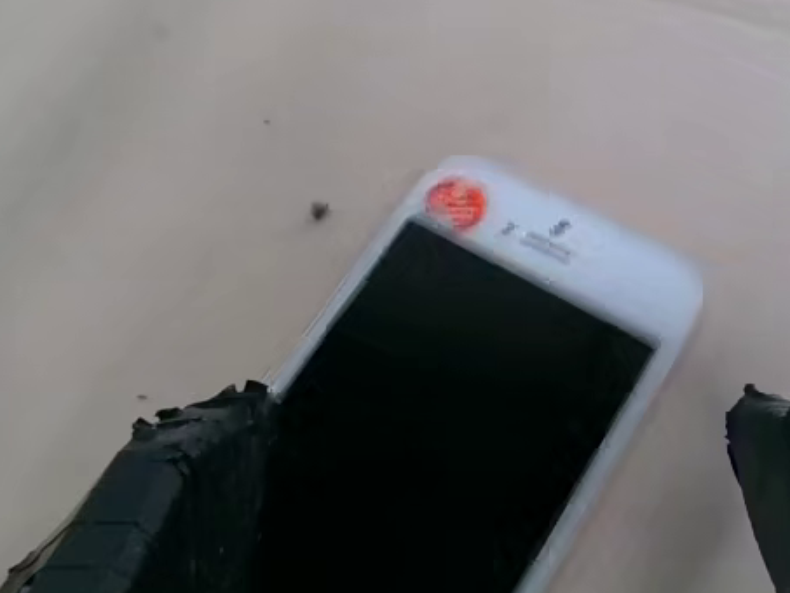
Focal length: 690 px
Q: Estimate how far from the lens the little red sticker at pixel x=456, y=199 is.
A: 13 centimeters
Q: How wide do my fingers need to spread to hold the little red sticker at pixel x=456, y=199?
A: 1 centimeter
